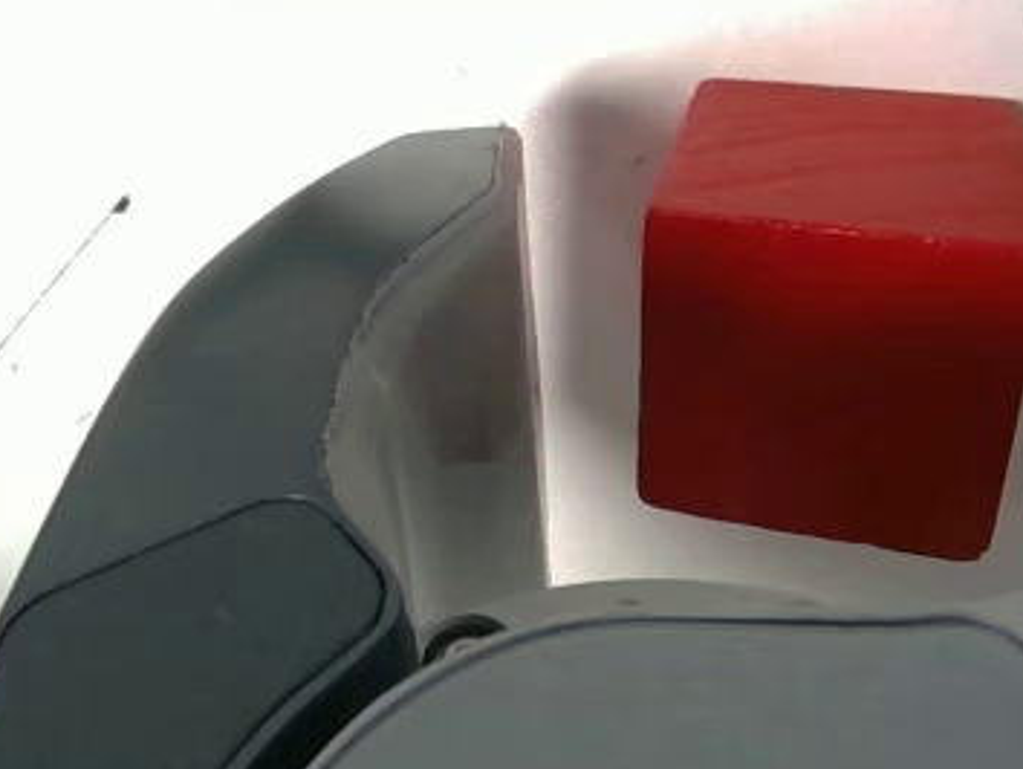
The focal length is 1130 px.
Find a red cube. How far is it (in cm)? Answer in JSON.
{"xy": [842, 313], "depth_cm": 11.5}
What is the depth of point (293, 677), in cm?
6.4
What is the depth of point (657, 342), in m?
0.123
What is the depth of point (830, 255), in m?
0.112
